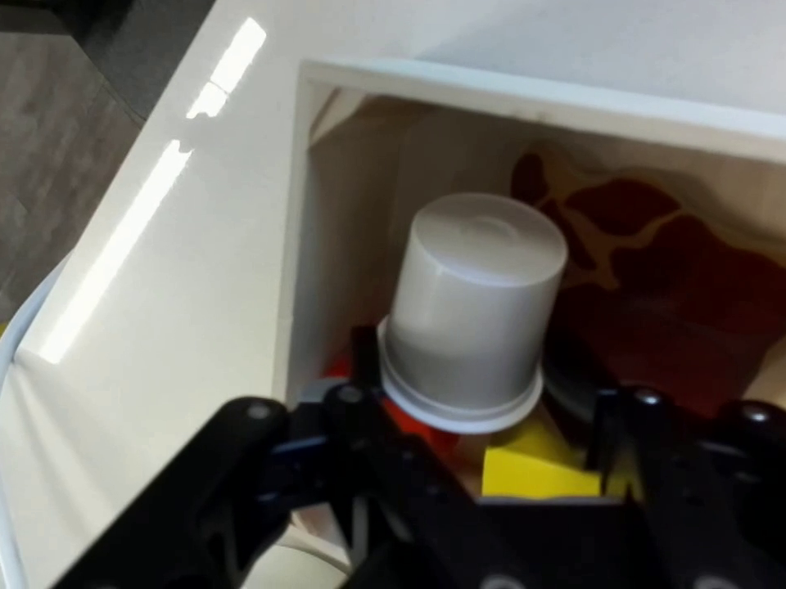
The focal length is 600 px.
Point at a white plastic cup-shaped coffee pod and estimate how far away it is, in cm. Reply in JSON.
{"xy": [485, 256], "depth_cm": 14.1}
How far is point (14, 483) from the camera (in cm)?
36.6
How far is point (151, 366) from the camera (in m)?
0.277
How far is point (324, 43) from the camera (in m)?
0.190
